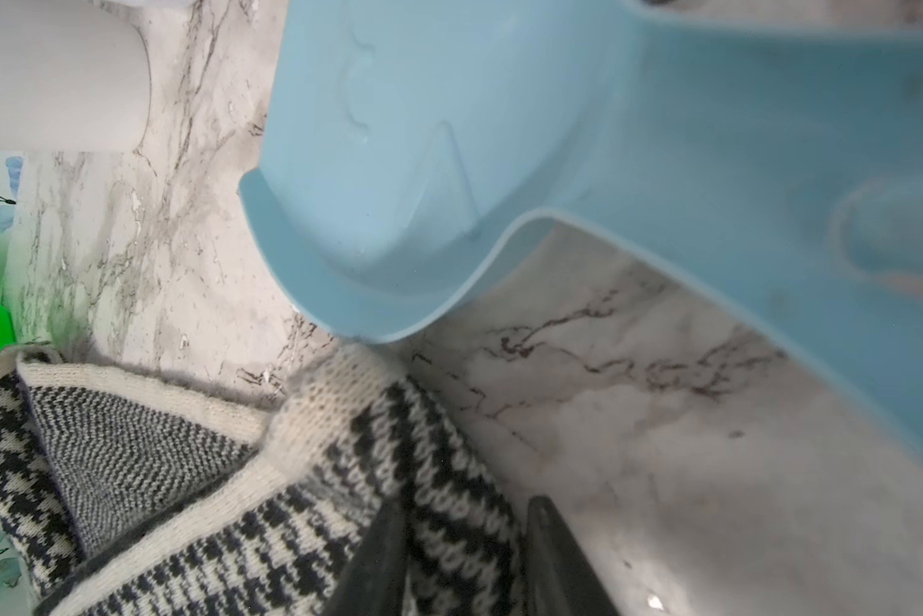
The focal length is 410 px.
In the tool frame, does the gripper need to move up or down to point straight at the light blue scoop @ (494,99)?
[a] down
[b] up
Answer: [b]
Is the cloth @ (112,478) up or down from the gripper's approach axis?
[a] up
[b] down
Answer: [b]
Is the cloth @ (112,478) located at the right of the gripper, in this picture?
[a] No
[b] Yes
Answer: [a]
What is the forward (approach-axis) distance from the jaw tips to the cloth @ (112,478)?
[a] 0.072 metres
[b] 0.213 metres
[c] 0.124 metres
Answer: [c]
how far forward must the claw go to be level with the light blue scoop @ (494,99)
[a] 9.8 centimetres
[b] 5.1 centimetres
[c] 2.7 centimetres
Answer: [b]
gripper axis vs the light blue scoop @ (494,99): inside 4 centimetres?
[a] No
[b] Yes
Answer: [a]
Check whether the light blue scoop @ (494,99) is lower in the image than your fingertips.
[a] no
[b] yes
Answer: [a]
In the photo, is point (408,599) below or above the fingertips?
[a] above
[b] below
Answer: [b]
